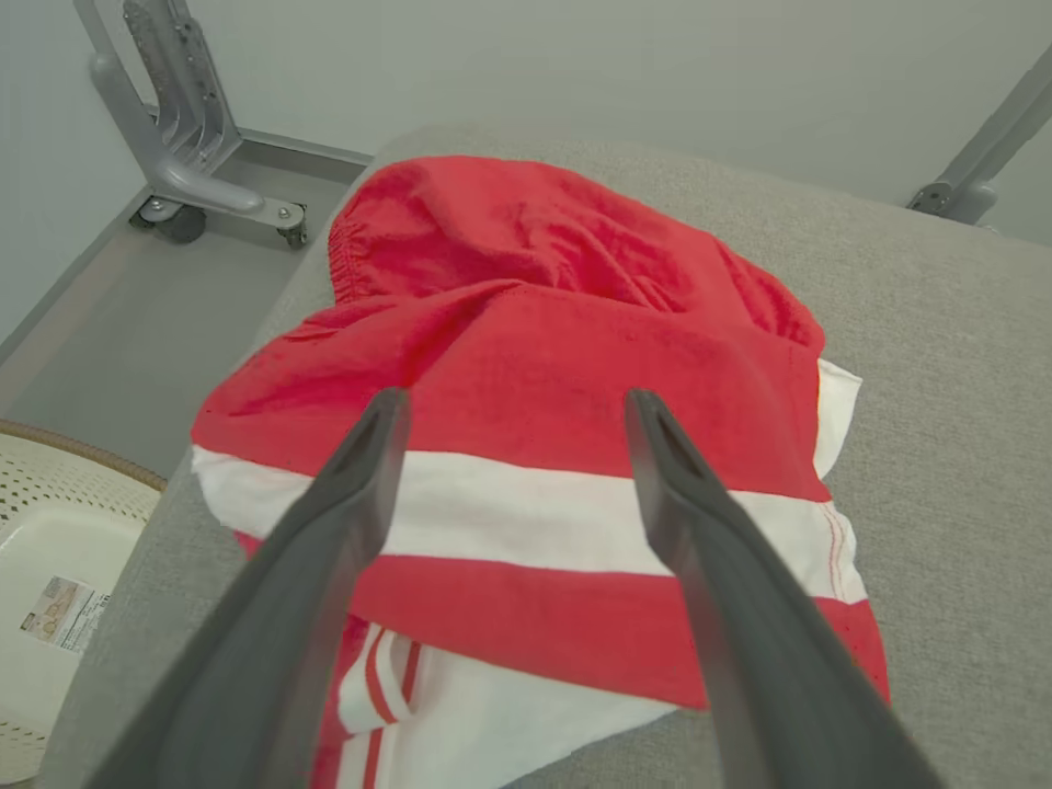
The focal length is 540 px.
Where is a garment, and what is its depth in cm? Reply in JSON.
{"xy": [532, 297], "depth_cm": 19.1}
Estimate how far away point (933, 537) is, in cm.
23.8
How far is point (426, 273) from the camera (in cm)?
27.0
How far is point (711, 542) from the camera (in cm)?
7.6
